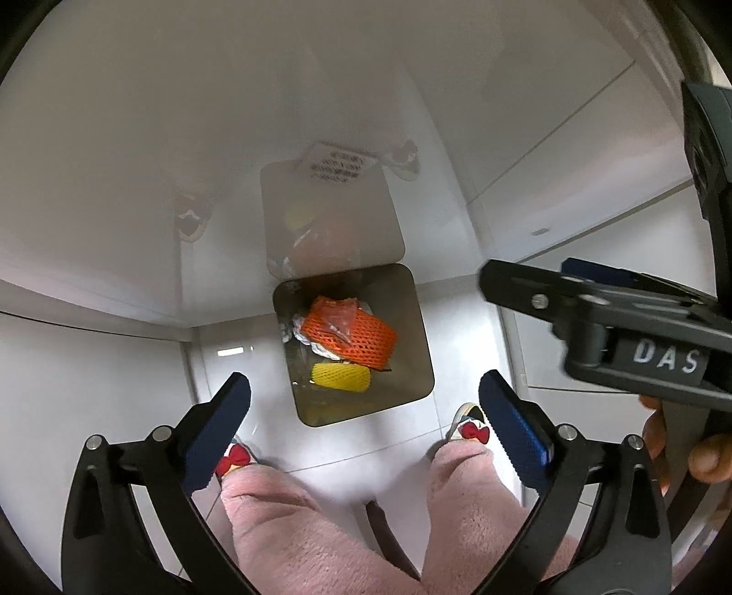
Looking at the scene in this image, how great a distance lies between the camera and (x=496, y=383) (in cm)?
9.4

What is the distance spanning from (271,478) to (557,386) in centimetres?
74.3

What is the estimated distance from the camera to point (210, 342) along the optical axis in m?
0.613

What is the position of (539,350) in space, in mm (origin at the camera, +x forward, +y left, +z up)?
(664, -478, -154)

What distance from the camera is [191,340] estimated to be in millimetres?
587

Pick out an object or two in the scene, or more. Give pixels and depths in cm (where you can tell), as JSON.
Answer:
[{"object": "yellow foam net", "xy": [341, 378]}, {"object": "orange foam net", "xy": [352, 337]}, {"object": "white floor", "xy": [248, 389]}, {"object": "trash bin", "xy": [414, 366], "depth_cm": 38.5}]

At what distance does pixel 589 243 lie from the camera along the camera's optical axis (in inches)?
18.26

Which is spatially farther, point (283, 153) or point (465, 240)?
point (465, 240)

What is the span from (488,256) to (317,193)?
43.9 cm

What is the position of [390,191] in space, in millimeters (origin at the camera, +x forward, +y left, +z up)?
(184, -17, 71)

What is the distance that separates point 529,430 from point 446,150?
144mm

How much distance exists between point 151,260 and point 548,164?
1.073 ft

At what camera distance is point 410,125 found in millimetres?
115

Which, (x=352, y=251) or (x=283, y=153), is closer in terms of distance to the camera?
(x=283, y=153)

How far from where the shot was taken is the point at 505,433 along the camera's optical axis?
0.082m

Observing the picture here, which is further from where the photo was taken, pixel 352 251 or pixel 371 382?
pixel 371 382

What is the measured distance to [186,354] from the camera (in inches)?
23.08

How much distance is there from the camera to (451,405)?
2.383ft
